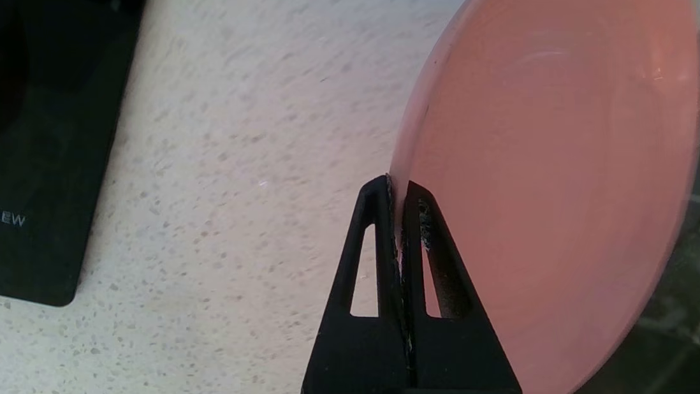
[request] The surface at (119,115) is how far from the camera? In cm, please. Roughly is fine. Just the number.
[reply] 21
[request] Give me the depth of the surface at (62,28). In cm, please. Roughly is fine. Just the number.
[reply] 20
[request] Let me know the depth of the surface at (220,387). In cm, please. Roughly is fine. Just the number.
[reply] 25
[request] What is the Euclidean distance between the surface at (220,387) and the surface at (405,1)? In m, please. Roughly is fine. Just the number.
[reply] 0.25
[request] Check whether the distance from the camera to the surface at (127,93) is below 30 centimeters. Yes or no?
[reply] Yes.
